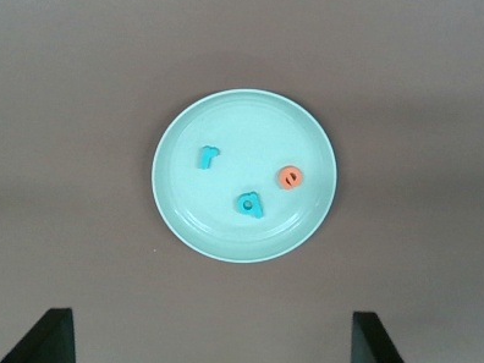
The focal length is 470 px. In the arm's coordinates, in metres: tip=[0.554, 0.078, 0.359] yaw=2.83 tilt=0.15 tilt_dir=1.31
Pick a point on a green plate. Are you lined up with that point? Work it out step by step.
Green plate: pixel (220, 124)
Where the gripper would land: (232, 117)
Offset right in the picture ≈ -0.012 m
Offset up in the picture ≈ -0.007 m
Picture right, in the arm's axes = (cos(yaw), sin(yaw)) = (cos(2.83), sin(2.83)) = (-0.952, 0.307)
Picture up, in the arm's axes = (-sin(yaw), cos(yaw)) = (-0.307, -0.952)
Move = offset right × picture right + offset up × picture up = -0.012 × (-0.952, 0.307) + (-0.007) × (-0.307, -0.952) = (0.014, 0.003) m
New position = tip + move = (0.554, 0.078) + (0.014, 0.003) = (0.568, 0.081) m
Distance to move = √(0.014² + 0.003²) = 0.014 m
Lined up (within 0.02 m)? 0.014 < 0.02, so yes
